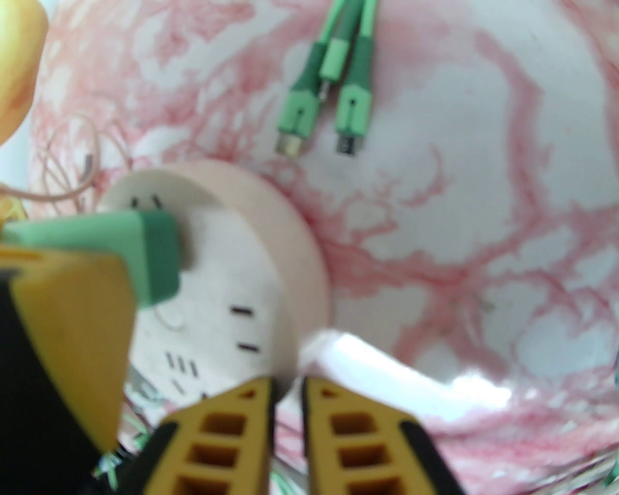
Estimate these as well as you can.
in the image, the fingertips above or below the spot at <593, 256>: Below
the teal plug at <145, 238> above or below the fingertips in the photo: Above
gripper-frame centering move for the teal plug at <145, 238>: Left by 0.038 m; up by 0.050 m
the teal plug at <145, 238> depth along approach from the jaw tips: 0.008 m
